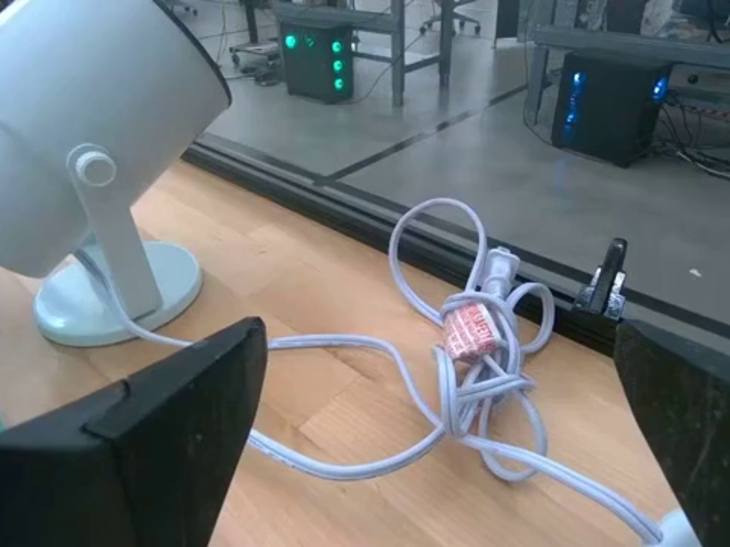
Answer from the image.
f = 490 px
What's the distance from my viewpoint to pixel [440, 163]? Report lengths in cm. 260.5 centimeters from the camera.
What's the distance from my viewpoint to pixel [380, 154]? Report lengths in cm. 273.4 centimeters from the camera.
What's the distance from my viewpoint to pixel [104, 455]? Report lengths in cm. 6.2 centimeters from the camera.
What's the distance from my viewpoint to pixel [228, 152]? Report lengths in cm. 50.2 centimeters from the camera.
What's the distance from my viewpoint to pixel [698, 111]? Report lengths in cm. 273.3 centimeters from the camera.
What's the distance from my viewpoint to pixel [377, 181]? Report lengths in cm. 246.9 centimeters from the camera.
